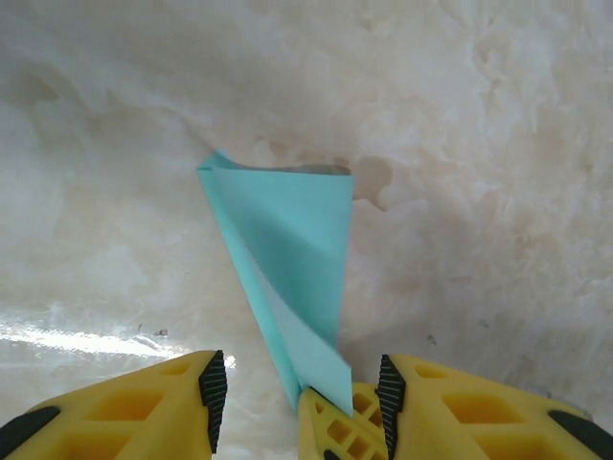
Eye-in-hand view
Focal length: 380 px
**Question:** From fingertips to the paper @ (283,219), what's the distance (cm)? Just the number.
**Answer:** 10.4

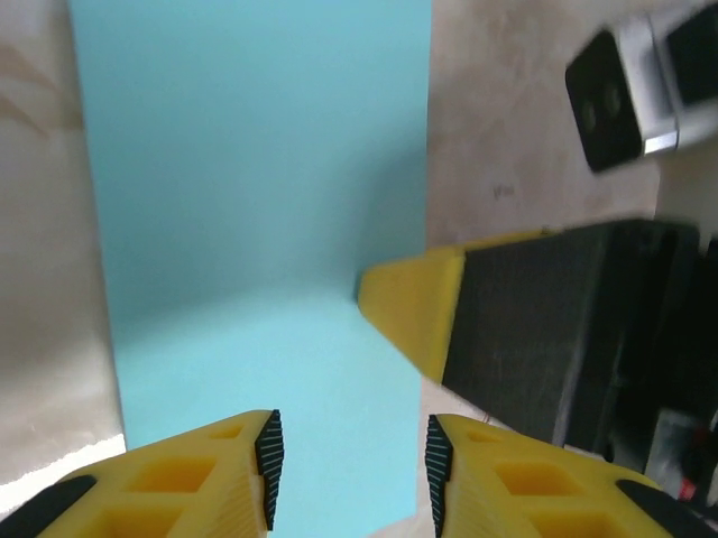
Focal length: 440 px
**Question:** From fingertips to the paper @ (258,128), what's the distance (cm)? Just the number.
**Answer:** 9.0

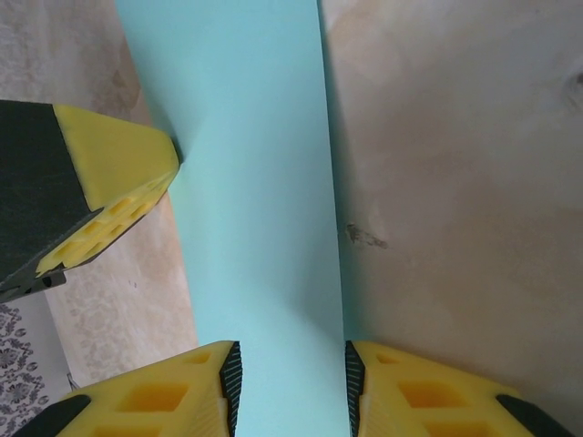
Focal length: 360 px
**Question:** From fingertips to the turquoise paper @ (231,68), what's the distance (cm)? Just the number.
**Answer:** 8.4

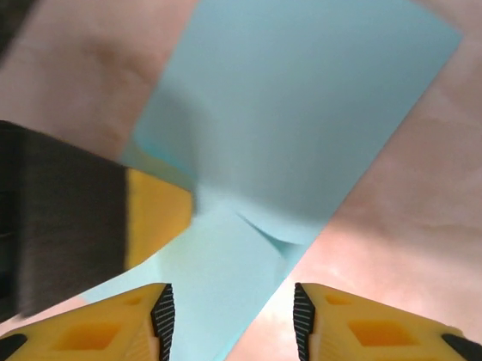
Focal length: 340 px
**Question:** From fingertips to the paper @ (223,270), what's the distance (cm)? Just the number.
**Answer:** 5.9

